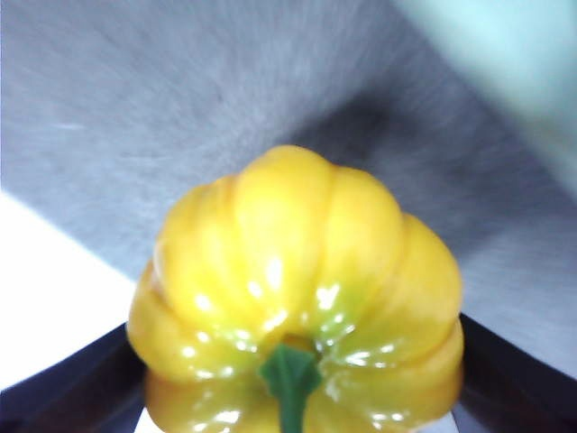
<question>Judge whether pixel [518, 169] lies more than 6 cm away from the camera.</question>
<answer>yes</answer>
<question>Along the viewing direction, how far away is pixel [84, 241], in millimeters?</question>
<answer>173</answer>
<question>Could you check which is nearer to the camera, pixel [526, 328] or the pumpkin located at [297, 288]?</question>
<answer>pumpkin located at [297, 288]</answer>
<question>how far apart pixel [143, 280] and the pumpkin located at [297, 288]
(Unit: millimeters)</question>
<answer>40</answer>
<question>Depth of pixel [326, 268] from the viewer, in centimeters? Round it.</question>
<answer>8</answer>
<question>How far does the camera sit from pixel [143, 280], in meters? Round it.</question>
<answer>0.10</answer>
